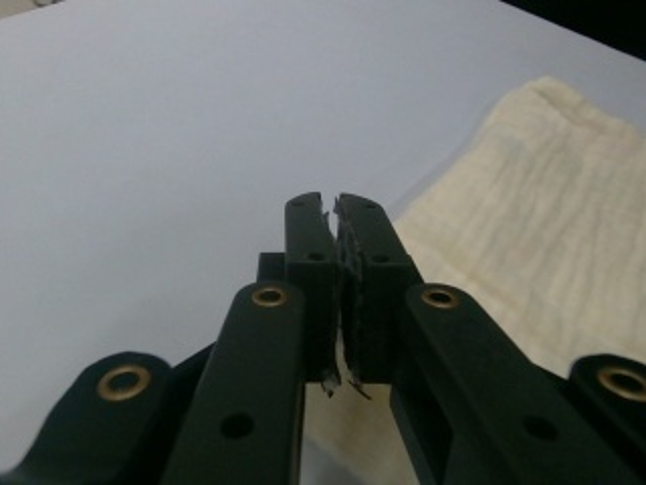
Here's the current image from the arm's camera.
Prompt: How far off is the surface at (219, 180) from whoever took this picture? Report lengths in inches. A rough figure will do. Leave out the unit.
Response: 8

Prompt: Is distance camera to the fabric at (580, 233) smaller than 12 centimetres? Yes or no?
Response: No.

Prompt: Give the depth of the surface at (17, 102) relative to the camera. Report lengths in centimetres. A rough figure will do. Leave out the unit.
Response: 22

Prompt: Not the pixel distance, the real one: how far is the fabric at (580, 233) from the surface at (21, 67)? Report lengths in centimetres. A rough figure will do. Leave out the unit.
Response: 30

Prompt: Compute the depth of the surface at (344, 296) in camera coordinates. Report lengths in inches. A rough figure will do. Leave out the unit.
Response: 4

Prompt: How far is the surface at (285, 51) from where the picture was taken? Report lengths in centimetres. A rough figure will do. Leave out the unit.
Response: 27

